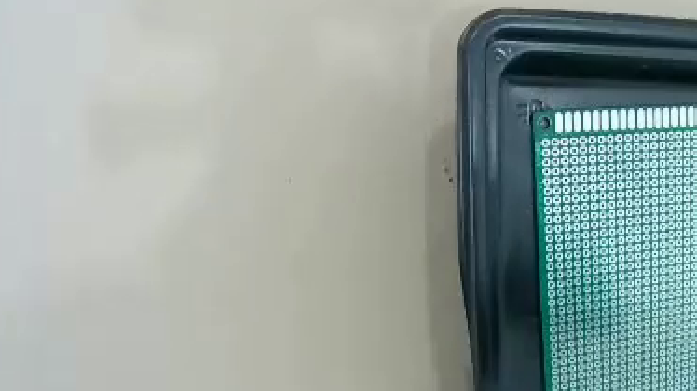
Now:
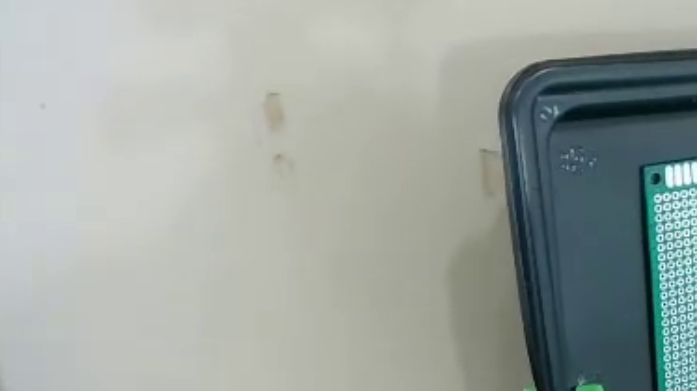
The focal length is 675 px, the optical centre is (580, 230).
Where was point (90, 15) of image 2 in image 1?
out of view
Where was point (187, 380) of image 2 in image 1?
out of view
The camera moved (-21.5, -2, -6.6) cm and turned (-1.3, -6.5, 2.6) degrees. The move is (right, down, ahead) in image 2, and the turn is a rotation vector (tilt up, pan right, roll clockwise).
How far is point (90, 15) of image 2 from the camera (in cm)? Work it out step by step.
Match in image 1: out of view, so can't triangulate
Depth by eye ≈ 13.7 cm
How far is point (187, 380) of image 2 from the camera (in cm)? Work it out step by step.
Match in image 1: out of view, so can't triangulate
Depth by eye ≈ 16.2 cm
